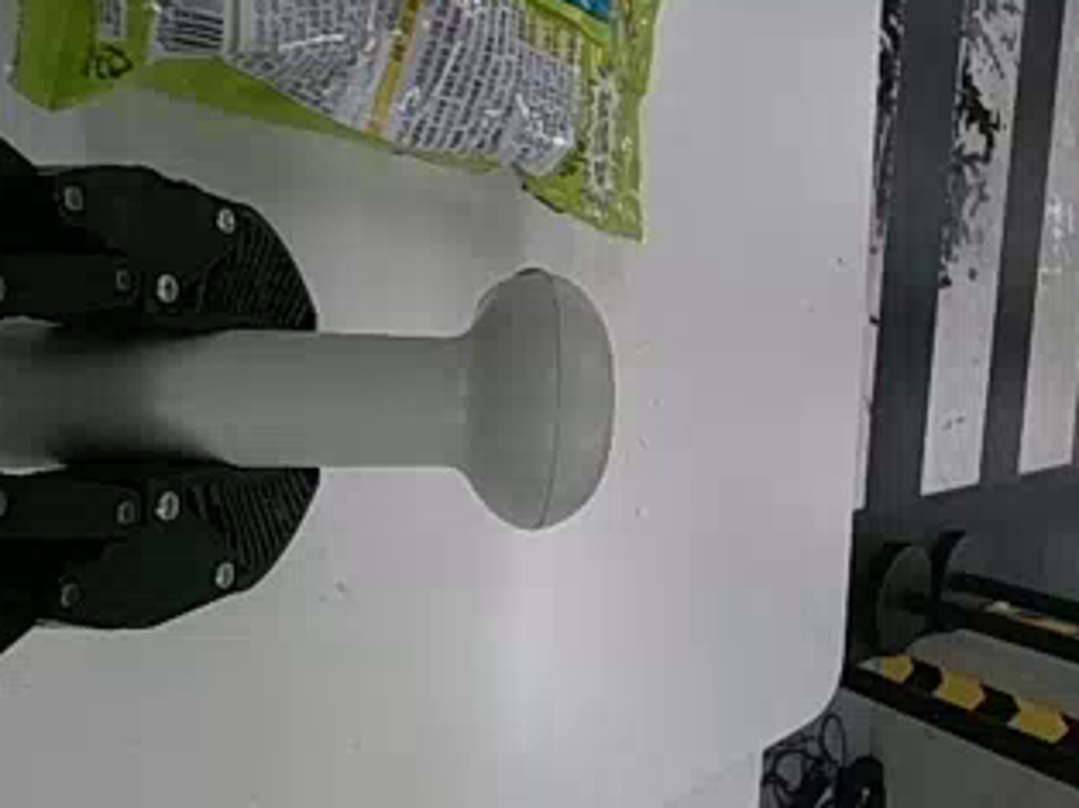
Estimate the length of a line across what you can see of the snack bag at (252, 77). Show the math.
Physical size: about 21.8 cm
Opposite edges: (19, 57), (635, 110)
Size in pixels = sqrt((635 - 19)^2 + (110 - 57)^2) = 618 px
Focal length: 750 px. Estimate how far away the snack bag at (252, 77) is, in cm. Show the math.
Depth = focal length * physical size / size in pixels = 750 * 21.8 / 618 = 26.5 cm
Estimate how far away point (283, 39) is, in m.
0.219
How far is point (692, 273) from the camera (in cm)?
40.4
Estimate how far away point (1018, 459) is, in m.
2.659
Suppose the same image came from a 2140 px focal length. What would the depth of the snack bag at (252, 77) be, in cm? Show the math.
Depth = focal length * physical size / size in pixels = 2140 * 21.8 / 618 = 75.5 cm
